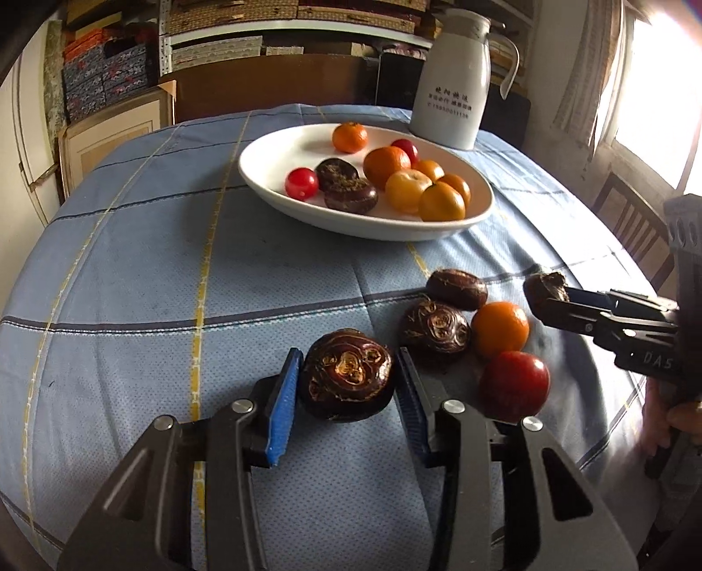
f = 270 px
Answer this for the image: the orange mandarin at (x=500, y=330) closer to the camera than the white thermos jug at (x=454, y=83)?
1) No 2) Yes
2
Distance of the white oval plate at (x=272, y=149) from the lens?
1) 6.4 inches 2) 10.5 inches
2
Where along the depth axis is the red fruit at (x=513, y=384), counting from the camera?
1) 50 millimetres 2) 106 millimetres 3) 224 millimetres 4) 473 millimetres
2
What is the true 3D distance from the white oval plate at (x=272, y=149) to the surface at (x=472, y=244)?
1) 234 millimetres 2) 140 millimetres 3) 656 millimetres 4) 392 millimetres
1
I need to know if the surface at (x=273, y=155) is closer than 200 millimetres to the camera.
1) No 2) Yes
1
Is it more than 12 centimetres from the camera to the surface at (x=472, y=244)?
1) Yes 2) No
1
